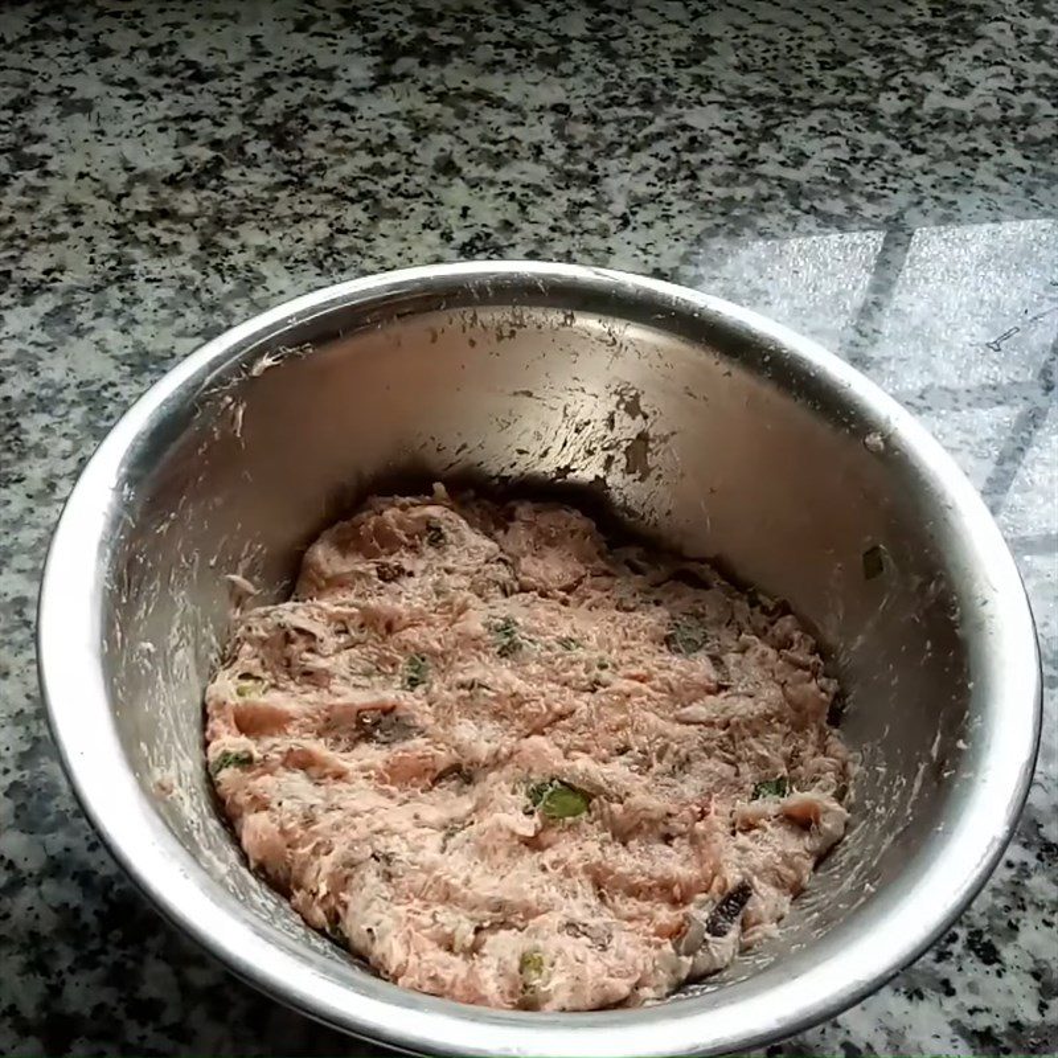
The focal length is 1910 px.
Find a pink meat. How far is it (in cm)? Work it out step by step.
Position in the image: (524, 753)
Endpoints: (212, 689), (841, 821)
Apparent span = sqrt((841 - 212)^2 + (821 - 689)^2) = 643 px
Actual span ≈ 15.0 cm
Depth = focal length * actual span / apparent span = 1910 * 15.0 / 643 = 44.6 cm
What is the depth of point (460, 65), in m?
0.659
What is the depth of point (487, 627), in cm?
46.9
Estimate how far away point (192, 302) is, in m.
0.563
